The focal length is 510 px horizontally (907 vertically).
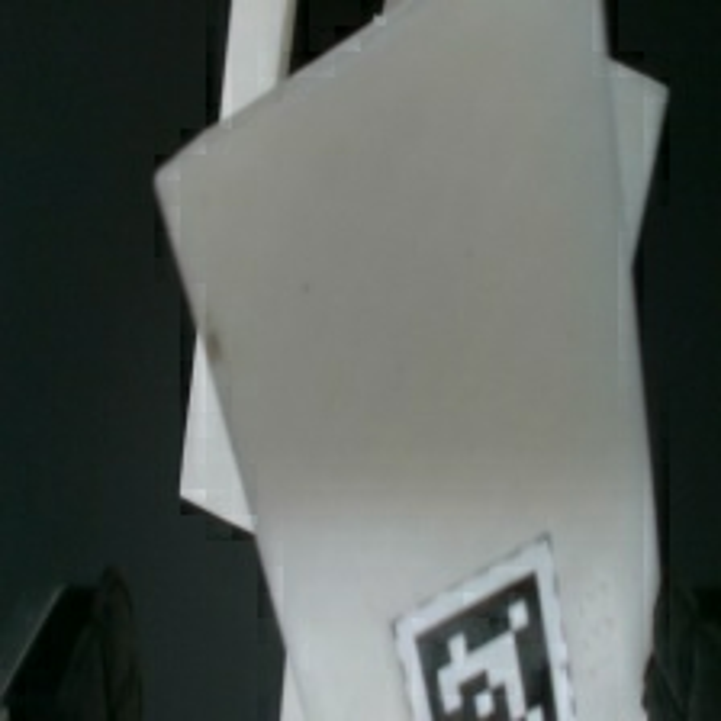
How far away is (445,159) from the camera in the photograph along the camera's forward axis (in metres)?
0.077

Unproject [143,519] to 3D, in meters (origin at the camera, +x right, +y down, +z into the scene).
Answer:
(-0.118, 0.049, 0.270)

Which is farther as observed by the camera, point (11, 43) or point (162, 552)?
point (162, 552)

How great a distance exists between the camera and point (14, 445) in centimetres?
26.4

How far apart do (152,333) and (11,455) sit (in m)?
0.088

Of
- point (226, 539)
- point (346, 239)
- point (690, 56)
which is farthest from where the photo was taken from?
point (226, 539)

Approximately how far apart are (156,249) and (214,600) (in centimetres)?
11.0

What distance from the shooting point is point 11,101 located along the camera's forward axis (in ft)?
0.766

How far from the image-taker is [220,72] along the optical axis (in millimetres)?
231

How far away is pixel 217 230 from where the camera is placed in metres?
0.078

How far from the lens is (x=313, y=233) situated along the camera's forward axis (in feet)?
0.257

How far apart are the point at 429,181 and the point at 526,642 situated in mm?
48

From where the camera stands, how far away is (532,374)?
0.270 ft

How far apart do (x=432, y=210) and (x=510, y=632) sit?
1.71 inches

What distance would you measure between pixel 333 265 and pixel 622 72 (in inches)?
7.96

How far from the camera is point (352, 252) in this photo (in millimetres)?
79

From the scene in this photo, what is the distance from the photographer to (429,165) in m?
0.077

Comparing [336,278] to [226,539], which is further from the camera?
[226,539]

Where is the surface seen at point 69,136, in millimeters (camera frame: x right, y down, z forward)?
(-137, -57, 236)

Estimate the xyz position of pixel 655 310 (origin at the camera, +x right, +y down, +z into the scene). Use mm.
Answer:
(141, -12, 249)

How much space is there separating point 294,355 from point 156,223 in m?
0.187

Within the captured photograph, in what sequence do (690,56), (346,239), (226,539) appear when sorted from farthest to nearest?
1. (226,539)
2. (690,56)
3. (346,239)

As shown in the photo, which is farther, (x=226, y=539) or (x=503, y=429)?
(x=226, y=539)
